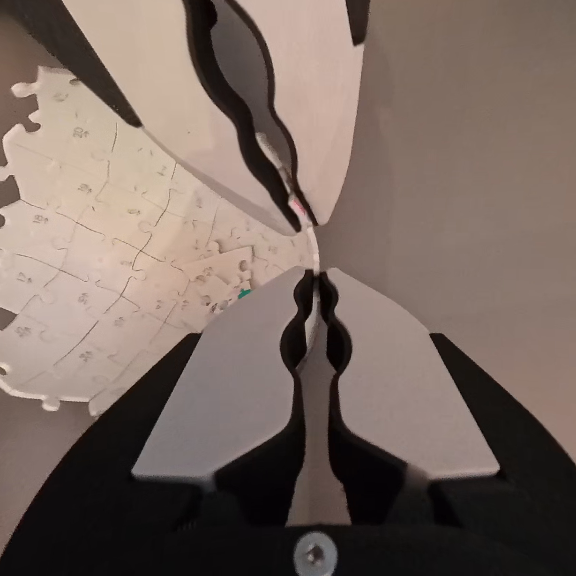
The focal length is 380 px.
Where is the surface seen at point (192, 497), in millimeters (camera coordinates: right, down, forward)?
(-15, 34, 63)

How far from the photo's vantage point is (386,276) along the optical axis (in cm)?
18.6

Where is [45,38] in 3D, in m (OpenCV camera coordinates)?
(-0.056, -0.059, 0.097)

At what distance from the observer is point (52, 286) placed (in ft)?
0.570

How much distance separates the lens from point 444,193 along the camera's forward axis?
18.8 centimetres

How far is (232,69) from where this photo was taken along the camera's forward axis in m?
0.237

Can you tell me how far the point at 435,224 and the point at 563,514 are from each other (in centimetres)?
15.1

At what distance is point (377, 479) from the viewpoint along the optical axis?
0.220 ft

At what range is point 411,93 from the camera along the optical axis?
205mm

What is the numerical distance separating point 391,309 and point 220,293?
0.106 meters

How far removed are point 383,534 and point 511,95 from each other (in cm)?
22.1

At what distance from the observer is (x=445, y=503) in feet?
0.189

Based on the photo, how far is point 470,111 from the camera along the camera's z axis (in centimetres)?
19.4

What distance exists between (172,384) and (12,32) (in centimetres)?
33.3

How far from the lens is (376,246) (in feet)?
0.626

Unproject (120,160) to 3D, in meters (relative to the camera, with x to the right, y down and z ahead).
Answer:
(-0.072, -0.055, 0.175)
